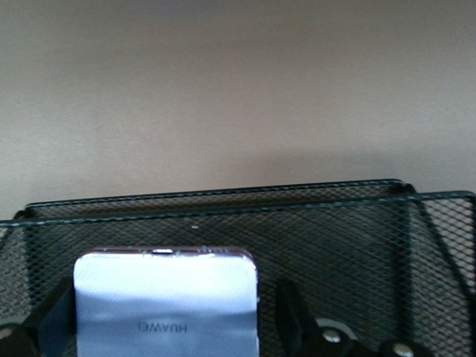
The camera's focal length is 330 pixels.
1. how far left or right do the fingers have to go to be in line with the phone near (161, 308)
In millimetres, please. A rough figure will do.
6 millimetres to the left
